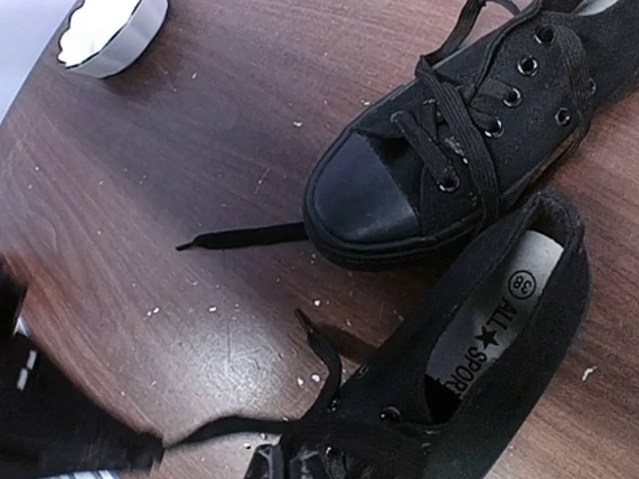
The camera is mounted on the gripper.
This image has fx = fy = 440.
<question>If you counted objects on each side of the photo's vertical midline, which side's count, left or right, would include the white bowl located at (124,26)?</question>
<answer>Left</answer>
<question>Would nudging the printed insole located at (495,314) a little to the right in the camera's view make the gap between the printed insole and the gripper smaller or larger?</question>
<answer>Larger</answer>
<question>If the camera panned left, would the shoe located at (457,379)'s distance from the centre of the view grow?</question>
<answer>Yes</answer>
